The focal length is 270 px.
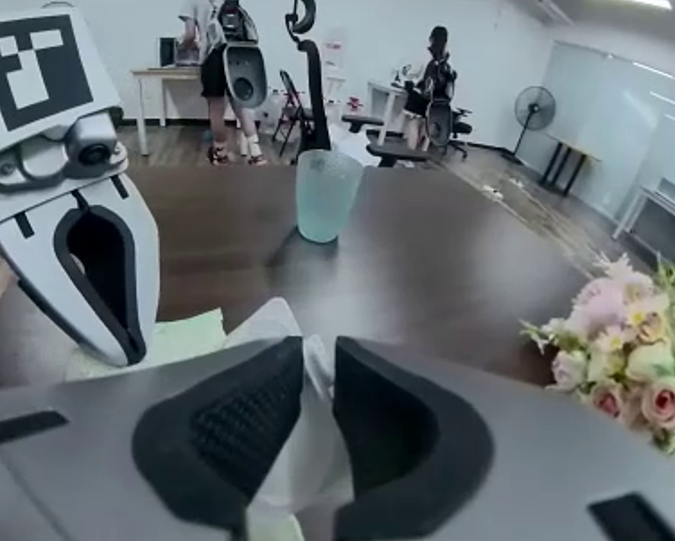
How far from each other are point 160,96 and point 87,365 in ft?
11.100

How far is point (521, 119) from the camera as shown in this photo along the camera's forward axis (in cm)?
404.5

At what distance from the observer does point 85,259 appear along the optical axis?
138 millimetres

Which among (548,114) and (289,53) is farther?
(548,114)

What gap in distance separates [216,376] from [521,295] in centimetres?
38.7

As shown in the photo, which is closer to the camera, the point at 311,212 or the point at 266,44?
the point at 311,212

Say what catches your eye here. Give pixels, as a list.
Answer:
- white lid (300, 437)

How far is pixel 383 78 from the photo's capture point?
298.9 centimetres

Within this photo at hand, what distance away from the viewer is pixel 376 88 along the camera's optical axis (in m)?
3.033

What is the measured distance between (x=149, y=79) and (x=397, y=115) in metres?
3.215

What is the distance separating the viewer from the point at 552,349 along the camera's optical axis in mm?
271

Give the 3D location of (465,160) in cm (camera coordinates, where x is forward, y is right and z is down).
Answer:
(356.8, 192.3, -152.8)

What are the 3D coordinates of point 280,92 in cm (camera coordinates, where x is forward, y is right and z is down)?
(253.2, -62.3, -196.1)

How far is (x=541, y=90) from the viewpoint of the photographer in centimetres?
357.6

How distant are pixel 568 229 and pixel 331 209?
3434 millimetres

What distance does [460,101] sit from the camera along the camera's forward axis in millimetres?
3563

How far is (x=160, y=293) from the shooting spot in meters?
0.238

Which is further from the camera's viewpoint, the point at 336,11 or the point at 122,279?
the point at 336,11
